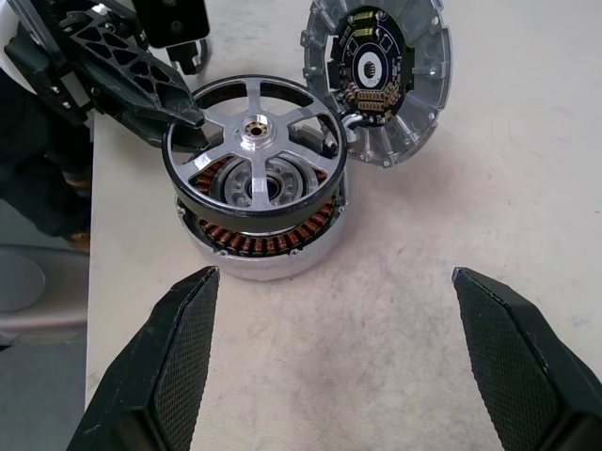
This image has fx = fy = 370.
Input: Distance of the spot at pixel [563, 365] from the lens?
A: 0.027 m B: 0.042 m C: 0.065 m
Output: C
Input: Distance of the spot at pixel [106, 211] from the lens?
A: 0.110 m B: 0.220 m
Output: B
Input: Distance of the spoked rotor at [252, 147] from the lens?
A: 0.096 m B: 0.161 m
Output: B
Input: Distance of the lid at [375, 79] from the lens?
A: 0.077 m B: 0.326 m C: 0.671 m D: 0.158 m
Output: D
